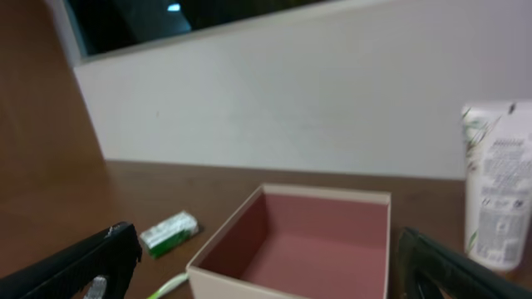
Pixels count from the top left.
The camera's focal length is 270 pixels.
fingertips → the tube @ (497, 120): 0.300 meters.
